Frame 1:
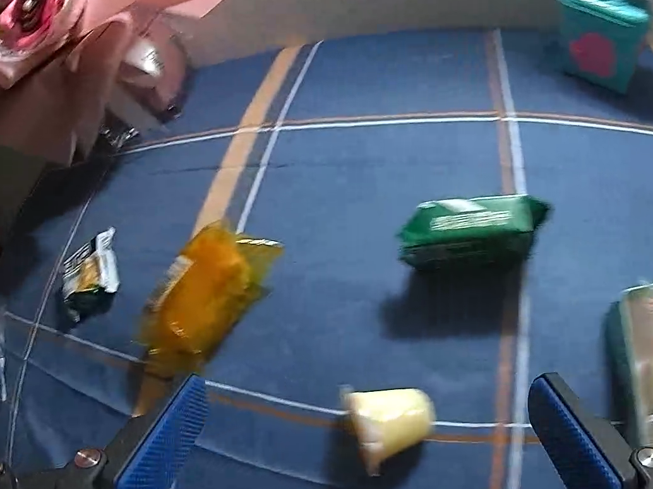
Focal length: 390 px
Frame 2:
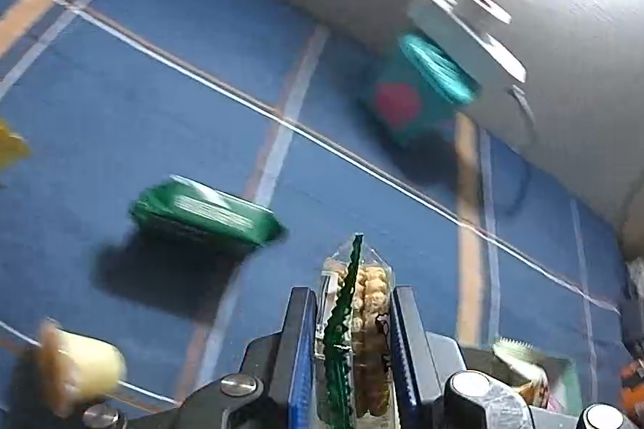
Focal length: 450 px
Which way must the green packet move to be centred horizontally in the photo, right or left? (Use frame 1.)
left
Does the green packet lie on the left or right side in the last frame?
left
